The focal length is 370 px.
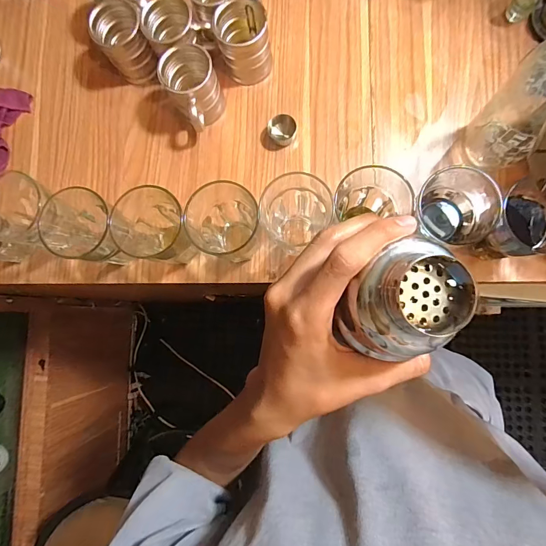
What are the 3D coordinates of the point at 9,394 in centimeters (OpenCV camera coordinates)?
(-75.7, 34.8, 105.4)

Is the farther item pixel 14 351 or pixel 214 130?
pixel 14 351

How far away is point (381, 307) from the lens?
0.641 feet

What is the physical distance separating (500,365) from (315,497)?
144.5 centimetres

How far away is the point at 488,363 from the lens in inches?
55.71

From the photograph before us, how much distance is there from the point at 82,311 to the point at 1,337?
0.223 meters

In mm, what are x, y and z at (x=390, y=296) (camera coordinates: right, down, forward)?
(62, 12, 192)

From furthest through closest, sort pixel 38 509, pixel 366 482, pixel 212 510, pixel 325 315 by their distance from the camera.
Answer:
pixel 38 509, pixel 212 510, pixel 366 482, pixel 325 315

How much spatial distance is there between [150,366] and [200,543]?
1380mm

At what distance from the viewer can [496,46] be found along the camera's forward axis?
1.807 feet

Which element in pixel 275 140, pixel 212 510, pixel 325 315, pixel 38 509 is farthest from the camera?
pixel 38 509

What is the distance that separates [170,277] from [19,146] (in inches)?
13.41

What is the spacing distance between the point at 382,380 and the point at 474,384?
31.5 cm

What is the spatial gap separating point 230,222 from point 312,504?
0.388 metres

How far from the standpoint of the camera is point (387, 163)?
0.543 m

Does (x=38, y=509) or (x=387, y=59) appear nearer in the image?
(x=387, y=59)

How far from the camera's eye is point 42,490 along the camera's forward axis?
1.049 meters

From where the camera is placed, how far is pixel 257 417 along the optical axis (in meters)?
0.260

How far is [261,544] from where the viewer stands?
216mm

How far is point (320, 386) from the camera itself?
0.233m

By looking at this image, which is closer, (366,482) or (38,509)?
(366,482)

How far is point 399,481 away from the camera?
0.238m

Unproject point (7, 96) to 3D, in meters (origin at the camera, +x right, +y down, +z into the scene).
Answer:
(-0.431, -0.286, 0.595)
